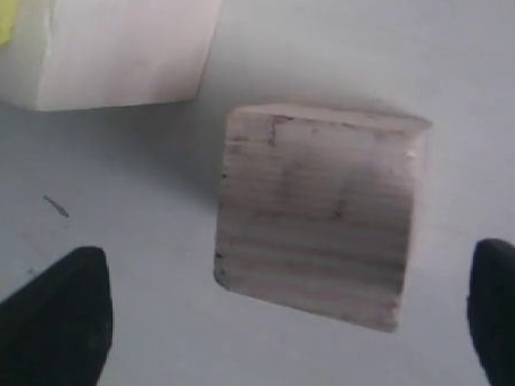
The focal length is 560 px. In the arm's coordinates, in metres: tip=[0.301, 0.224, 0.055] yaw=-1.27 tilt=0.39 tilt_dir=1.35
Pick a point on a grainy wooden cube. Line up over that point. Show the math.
Grainy wooden cube: at (320, 212)
Spot straight below the gripper: (320, 247)
Gap right in the image ≈ 0.000 m
Gap up in the image ≈ 0.009 m
Image right, in the arm's axes = (cos(yaw), sin(yaw)) = (cos(-1.27), sin(-1.27)) = (0.296, -0.955)
Image up, in the arm's axes = (-sin(yaw), cos(yaw)) = (0.955, 0.296)
Move = gap right · image right + gap up · image up = 0.000 · (0.296, -0.955) + 0.009 · (0.955, 0.296) = (0.009, 0.003) m
Target = tip + move = (0.301, 0.224) + (0.009, 0.003) = (0.310, 0.227) m
Distance to move = √(0.009² + 0.003²) = 0.009 m
Lined up before the move (within 0.02 m)? 0.009 < 0.02, so yes
